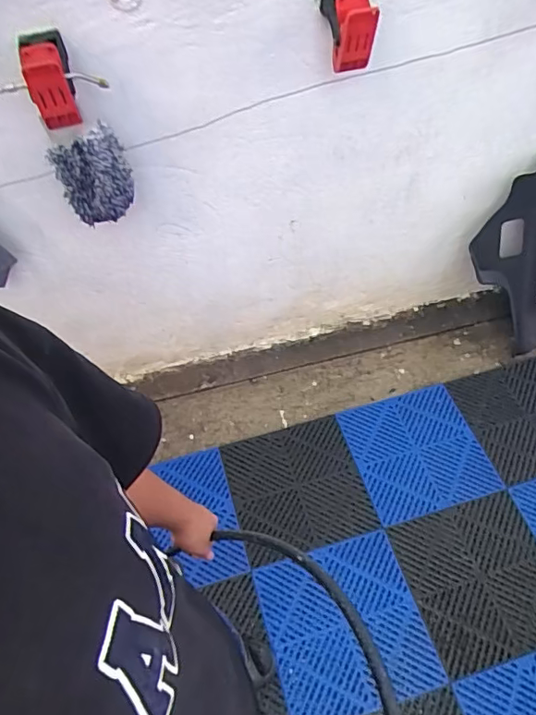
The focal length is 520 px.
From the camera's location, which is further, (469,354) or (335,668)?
(469,354)

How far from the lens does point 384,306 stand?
78.39 inches

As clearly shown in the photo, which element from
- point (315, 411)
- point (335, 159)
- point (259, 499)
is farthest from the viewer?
point (315, 411)

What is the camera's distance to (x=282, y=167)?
1429 mm

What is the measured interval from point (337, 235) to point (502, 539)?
103.8 centimetres

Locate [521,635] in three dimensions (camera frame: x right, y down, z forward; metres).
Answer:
(0.658, 0.720, 1.354)

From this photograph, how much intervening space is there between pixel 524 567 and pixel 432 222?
1.076 meters

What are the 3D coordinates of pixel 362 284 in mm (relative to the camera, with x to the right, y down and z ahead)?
(337, -258, 1861)

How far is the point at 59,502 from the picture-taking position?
26.1 cm

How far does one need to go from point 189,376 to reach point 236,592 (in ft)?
2.473

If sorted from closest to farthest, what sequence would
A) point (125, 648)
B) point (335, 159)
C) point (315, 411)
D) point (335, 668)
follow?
point (125, 648), point (335, 668), point (335, 159), point (315, 411)

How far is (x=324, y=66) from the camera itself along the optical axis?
1161mm

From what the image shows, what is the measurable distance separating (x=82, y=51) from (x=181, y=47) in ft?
0.663

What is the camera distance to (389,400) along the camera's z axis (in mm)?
1796

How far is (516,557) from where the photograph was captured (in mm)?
1471

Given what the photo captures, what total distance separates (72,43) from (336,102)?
606 millimetres

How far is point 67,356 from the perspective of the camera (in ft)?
1.316

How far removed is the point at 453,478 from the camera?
161.3cm

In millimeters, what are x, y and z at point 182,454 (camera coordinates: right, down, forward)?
(-281, 320, 1714)

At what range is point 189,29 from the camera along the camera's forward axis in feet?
3.601

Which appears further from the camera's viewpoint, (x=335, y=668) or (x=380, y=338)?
(x=380, y=338)

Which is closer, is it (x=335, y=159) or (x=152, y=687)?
(x=152, y=687)

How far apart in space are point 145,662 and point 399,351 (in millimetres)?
1755
